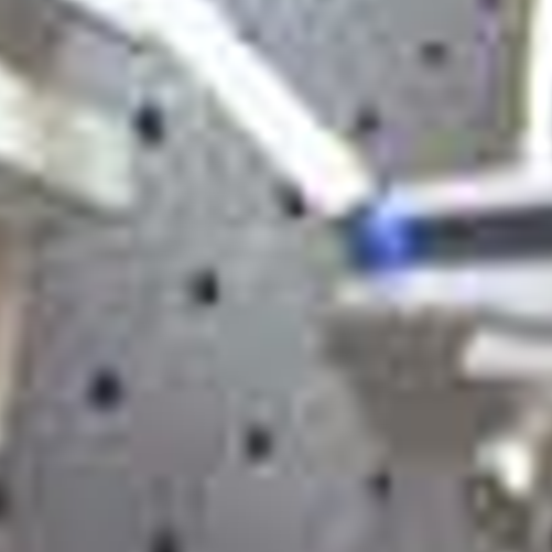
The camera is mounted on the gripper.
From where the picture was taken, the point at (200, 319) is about 188 millimetres away.
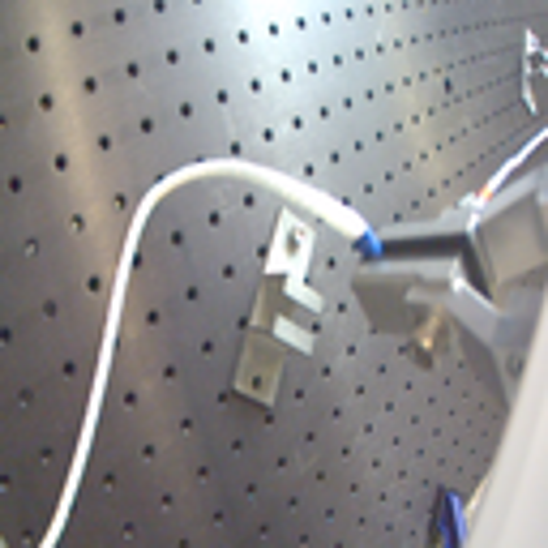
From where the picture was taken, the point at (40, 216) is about 186 millimetres away.
